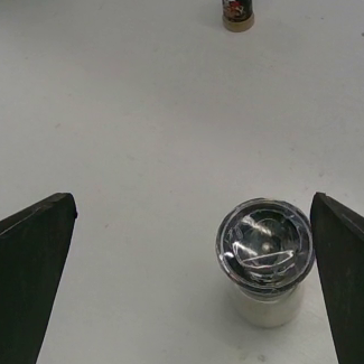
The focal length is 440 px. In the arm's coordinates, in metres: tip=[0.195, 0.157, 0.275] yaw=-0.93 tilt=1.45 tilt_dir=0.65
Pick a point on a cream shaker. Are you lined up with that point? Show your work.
Cream shaker: pixel (265, 243)
Where the gripper would land if lowered straight down: (239, 338)
Gap right in the picture: about 0.025 m
Gap up in the picture: about 0.035 m
Picture right, in the arm's axes = (cos(yaw), sin(yaw)) = (cos(-0.93), sin(-0.93)) = (0.598, -0.802)
Picture up, in the arm's axes = (-sin(yaw), cos(yaw)) = (0.802, 0.598)
Move = gap right * picture right + gap up * picture up = 0.025 * (0.598, -0.802) + 0.035 * (0.802, 0.598) = (0.043, 0.001) m
New position = tip + move = (0.195, 0.157) + (0.043, 0.001) = (0.238, 0.158) m
Length of the move = sqrt(0.043^2 + 0.001^2) = 0.043 m
Lined up (within 0.02 m)? 0.043 >= 0.02, so no
